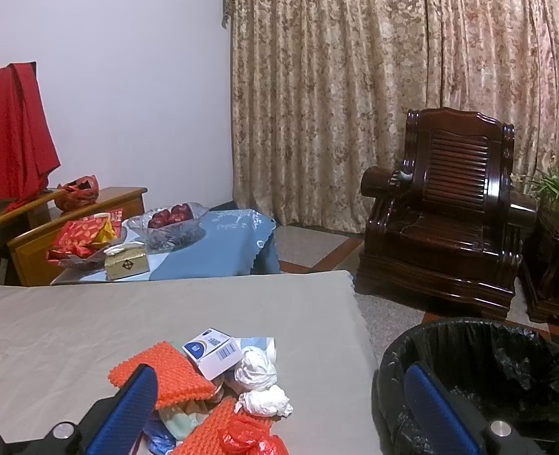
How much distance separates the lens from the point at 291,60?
7.273 feet

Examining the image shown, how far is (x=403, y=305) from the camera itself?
1.383m

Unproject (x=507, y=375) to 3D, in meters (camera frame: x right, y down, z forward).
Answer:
(0.399, 0.236, 0.377)

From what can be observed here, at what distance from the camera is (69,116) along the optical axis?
4.784 feet

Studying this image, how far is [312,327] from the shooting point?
51.1cm

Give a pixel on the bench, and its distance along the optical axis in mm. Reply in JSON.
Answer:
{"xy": [30, 336], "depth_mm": 481}

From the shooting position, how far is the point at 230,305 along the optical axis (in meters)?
0.592

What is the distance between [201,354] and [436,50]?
212.1 cm

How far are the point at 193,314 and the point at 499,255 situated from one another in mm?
1229

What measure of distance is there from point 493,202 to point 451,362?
1438 mm

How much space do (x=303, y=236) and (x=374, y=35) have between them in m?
1.632

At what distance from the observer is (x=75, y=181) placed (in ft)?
4.438

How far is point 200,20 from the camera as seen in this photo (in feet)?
7.032

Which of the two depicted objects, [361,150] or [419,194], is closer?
[419,194]

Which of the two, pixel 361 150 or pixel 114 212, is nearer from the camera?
pixel 114 212

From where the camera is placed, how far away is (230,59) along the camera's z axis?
8.302 ft

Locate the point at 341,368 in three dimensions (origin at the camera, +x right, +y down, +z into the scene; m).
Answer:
(0.093, 0.205, 0.413)

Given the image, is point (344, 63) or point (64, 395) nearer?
point (64, 395)
